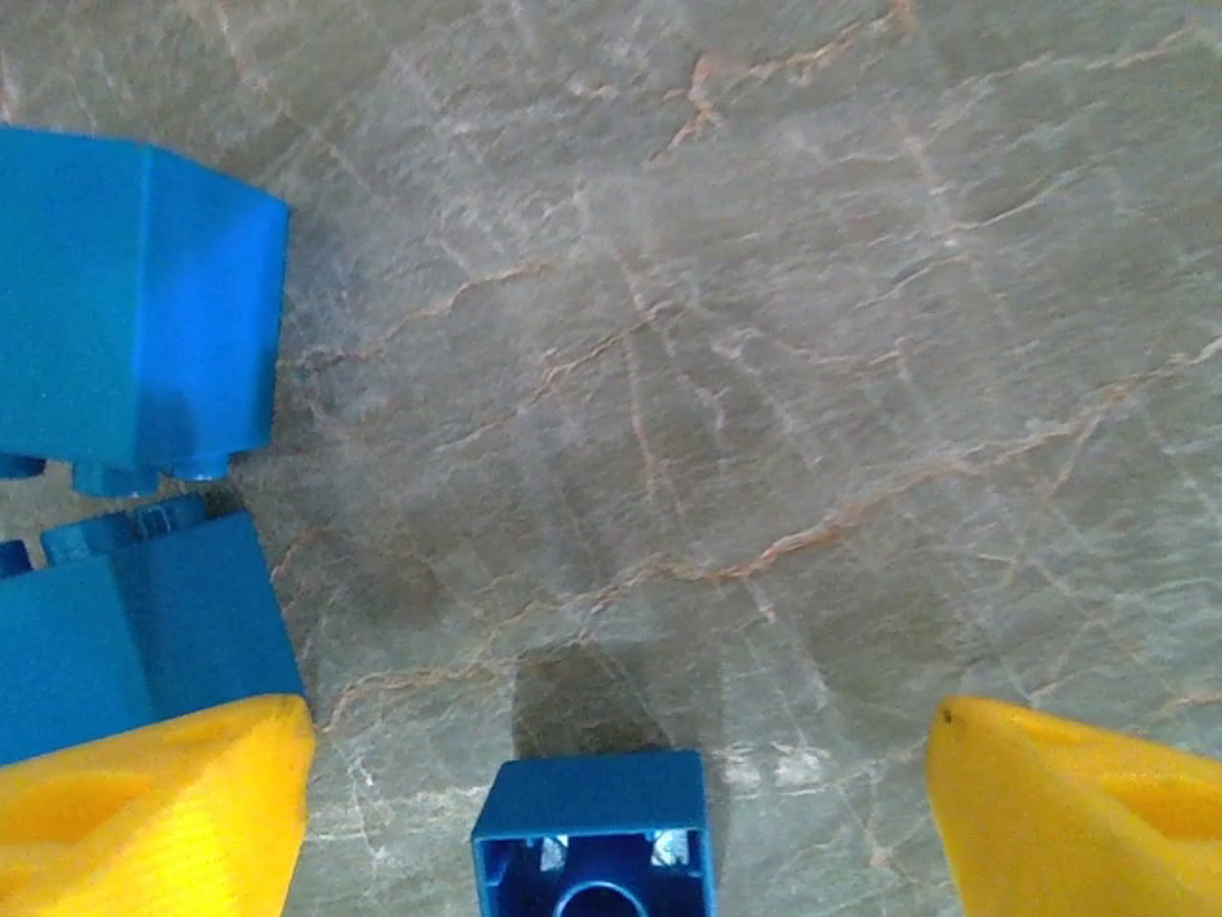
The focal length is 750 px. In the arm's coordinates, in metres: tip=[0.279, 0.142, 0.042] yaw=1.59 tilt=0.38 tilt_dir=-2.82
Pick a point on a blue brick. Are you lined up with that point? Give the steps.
Blue brick: at (590, 839)
Where the gripper would land: (640, 658)
Gap right in the picture ≈ -0.005 m
Gap up in the picture ≈ -0.022 m
Picture right, in the arm's axes = (cos(yaw), sin(yaw)) = (cos(1.59), sin(1.59)) = (-0.019, 1.000)
Picture up, in the arm's axes = (-sin(yaw), cos(yaw)) = (-1.000, -0.019)
Move = gap right * picture right + gap up * picture up = -0.005 * (-0.019, 1.000) + (-0.022) * (-1.000, -0.019) = (0.022, -0.005) m
New position = tip + move = (0.279, 0.142) + (0.022, -0.005) = (0.301, 0.137) m
Length of the move = sqrt(0.022^2 + (-0.005)^2) = 0.023 m
Lined up (within 0.02 m)? 0.023 >= 0.02, so no
